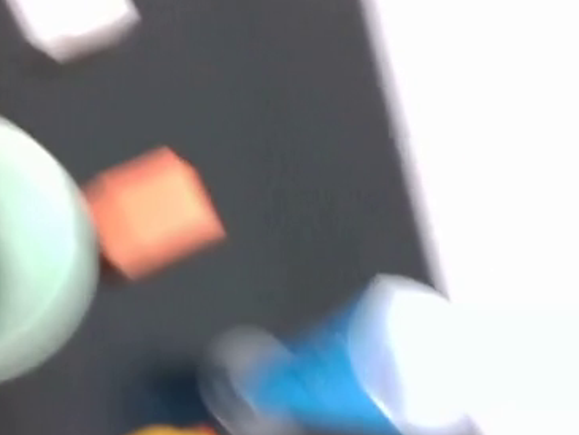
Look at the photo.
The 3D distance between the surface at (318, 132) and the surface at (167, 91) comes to 0.098 m.
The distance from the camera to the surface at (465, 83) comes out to 0.617 m.
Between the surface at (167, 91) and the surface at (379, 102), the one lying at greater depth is the surface at (379, 102).
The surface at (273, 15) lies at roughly 0.562 m from the camera.
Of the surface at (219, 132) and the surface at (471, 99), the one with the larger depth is the surface at (471, 99).
